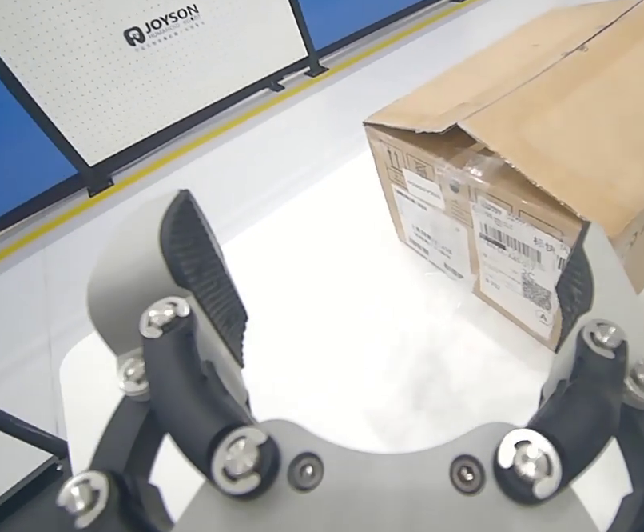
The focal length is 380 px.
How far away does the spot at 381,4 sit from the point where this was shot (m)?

about 2.405 m

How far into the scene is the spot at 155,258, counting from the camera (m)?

about 0.093 m

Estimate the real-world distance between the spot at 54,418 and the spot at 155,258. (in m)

about 1.465 m

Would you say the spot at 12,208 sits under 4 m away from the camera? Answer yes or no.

yes

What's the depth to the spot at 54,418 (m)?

about 1.278 m

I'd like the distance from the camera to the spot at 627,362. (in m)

about 0.076 m

